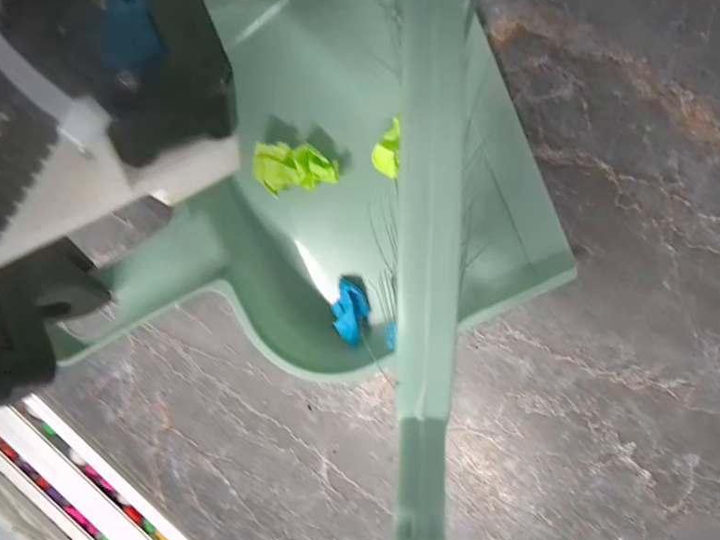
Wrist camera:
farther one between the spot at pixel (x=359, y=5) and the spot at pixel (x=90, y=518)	The spot at pixel (x=90, y=518)
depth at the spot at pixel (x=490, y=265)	25.3 cm
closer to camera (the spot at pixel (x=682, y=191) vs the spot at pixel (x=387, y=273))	The spot at pixel (x=682, y=191)
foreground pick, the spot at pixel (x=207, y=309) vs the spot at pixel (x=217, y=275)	The spot at pixel (x=217, y=275)
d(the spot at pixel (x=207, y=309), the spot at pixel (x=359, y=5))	14.0 cm
